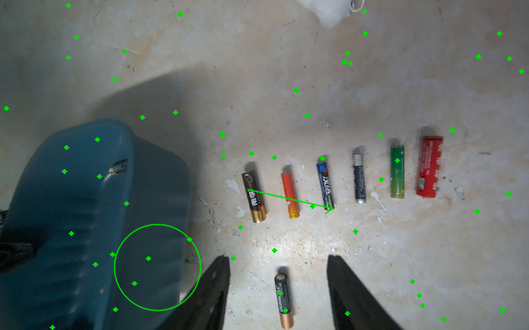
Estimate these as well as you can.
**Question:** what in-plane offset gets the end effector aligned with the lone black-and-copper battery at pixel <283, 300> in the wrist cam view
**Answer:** 9 millimetres to the right, then 112 millimetres down.

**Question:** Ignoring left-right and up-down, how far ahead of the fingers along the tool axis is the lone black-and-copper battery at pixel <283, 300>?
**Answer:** 47 millimetres.

